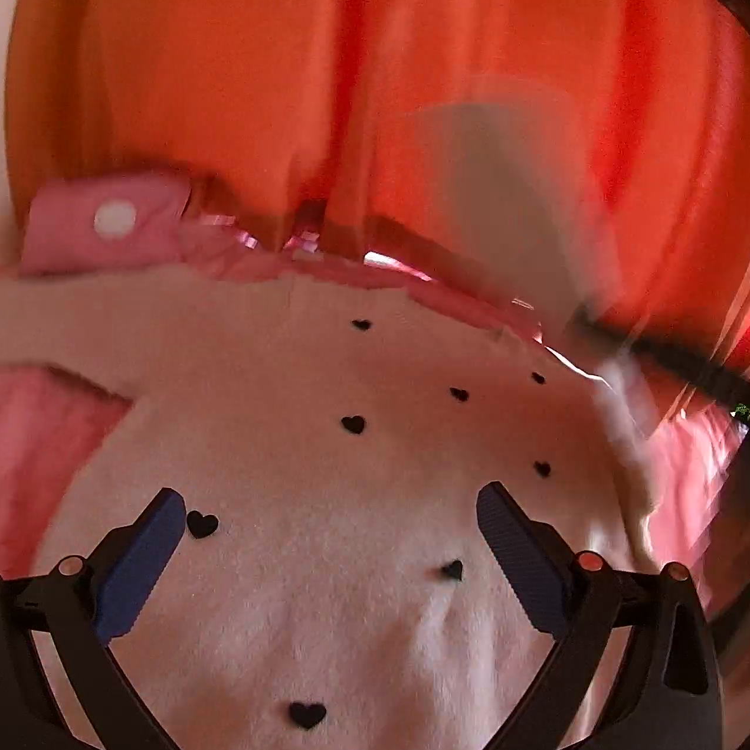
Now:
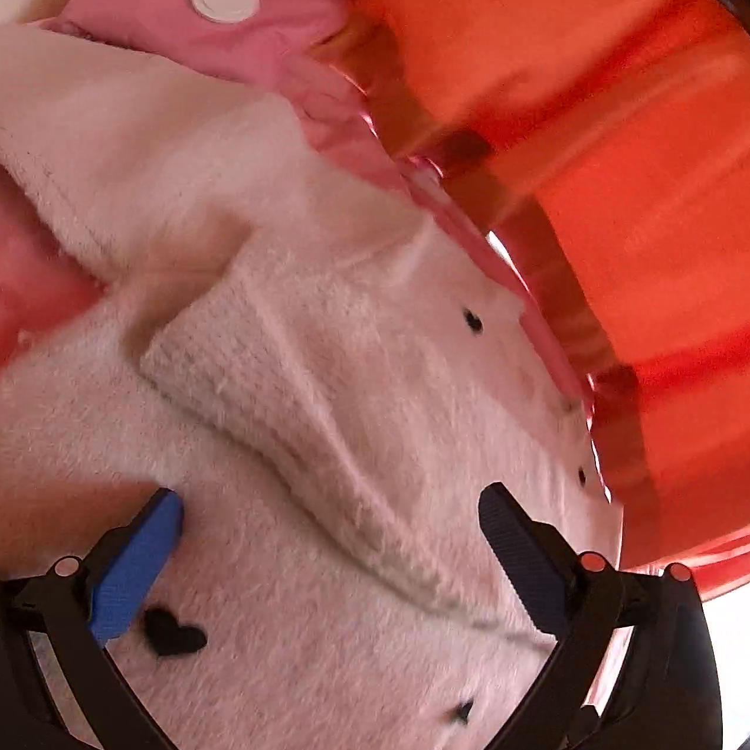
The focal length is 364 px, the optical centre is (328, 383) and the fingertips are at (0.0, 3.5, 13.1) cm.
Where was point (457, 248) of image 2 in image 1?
[336, 287]
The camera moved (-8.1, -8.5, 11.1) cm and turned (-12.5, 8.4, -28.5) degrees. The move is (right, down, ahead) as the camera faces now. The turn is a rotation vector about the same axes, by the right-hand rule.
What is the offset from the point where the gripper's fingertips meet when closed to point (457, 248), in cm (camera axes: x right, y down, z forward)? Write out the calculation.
Match in image 1: (336, 287)
Lens distortion: too large to triangulate
Depth by eye ~ 27.6 cm
Right of the camera ~ 10.7 cm
Down from the camera ~ -11.3 cm
From the fingertips = (right, down, depth) - fingertips = (10.7, -11.3, 27.6) - (0.0, 3.5, 13.1) = (10.7, -14.8, 14.5) cm
Is that point where the fingertips would close? no
